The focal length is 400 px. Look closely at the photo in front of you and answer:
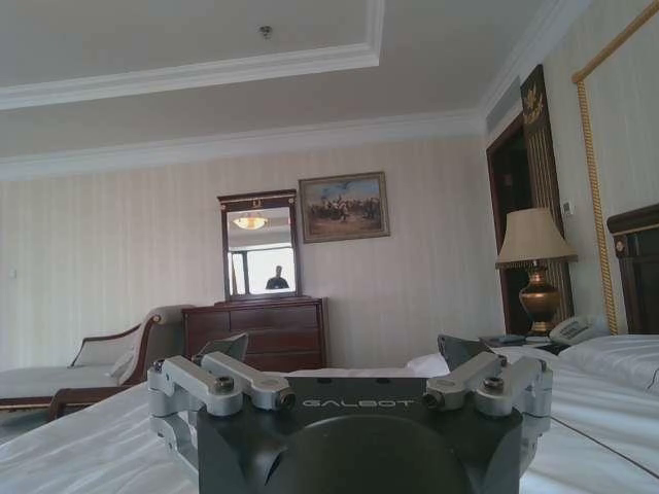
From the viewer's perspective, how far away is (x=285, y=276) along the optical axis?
11.899 feet

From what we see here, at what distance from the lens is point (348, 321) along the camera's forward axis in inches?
140.66

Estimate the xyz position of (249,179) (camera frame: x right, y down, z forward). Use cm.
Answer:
(-70.9, -65.7, 376.1)

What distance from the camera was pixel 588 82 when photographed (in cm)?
200.7

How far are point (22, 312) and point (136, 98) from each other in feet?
7.933

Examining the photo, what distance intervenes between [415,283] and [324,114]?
167.6 centimetres

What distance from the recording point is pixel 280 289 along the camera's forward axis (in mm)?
3622

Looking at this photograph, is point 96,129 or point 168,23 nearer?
point 168,23

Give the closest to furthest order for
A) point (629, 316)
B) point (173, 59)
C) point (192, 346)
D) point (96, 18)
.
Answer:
point (629, 316) < point (96, 18) < point (173, 59) < point (192, 346)

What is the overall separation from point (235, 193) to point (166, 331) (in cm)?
137.4

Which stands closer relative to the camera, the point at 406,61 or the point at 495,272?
the point at 406,61

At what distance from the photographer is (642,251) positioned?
65.18 inches

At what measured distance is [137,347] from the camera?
2983 millimetres

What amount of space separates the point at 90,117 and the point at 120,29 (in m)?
1.106

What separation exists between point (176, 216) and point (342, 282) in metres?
1.671

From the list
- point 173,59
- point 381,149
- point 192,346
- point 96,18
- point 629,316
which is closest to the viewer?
point 629,316

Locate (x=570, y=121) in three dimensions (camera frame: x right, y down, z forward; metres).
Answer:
(1.339, -0.701, 2.190)

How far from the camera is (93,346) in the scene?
11.860 ft

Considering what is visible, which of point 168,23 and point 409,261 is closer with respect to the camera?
point 168,23

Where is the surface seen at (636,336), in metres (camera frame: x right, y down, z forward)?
(1.184, 0.328, 1.526)

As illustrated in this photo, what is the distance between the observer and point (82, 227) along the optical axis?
3.840m

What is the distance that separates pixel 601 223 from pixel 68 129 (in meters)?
3.901

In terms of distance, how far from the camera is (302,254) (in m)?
3.658
